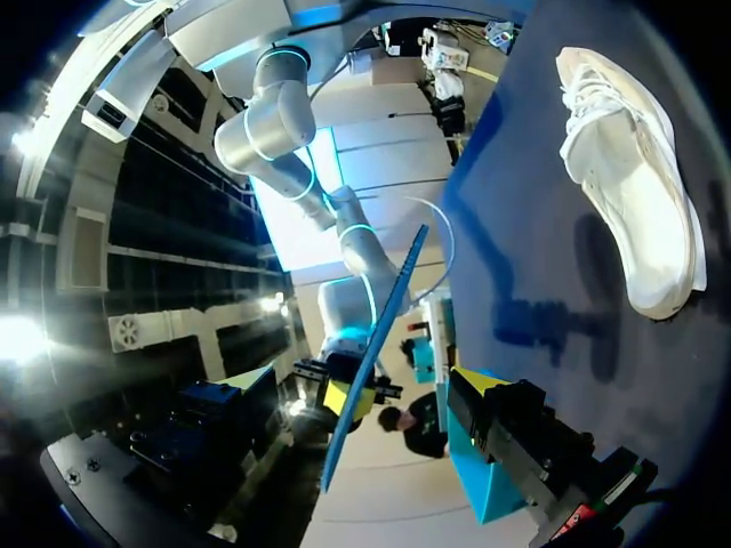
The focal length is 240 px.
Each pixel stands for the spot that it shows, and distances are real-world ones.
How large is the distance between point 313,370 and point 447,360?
5.863 feet

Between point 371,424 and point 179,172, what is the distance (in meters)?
4.785

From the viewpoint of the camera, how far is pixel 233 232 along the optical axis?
437.9 cm

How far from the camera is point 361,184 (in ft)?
7.227

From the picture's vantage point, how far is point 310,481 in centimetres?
388.0

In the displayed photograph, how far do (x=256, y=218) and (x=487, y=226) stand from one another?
548.3 centimetres

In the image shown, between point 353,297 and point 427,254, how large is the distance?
6.431ft

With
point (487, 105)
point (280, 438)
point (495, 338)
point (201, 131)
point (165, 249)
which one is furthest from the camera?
point (280, 438)

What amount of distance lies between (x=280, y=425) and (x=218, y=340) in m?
2.547

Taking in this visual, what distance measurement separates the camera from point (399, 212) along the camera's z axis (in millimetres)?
2227

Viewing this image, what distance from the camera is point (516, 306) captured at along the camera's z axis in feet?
1.513

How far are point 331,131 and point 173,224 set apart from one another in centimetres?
323.7

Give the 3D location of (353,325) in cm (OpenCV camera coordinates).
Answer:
(-1.9, 8.8, 45.2)

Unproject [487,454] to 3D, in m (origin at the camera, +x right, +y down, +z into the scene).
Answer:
(0.043, 0.061, 0.059)

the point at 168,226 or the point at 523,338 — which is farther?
the point at 168,226

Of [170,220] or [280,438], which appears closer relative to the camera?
[170,220]

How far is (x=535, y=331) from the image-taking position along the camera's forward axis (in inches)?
15.42

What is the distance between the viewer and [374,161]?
2.162 m

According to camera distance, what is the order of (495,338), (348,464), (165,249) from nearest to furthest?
1. (495,338)
2. (348,464)
3. (165,249)

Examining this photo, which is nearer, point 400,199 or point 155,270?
point 400,199

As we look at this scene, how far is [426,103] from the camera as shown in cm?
219.4

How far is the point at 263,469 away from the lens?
11.822ft

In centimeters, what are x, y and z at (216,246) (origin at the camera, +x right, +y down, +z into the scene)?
(-275.4, -63.1, 390.6)
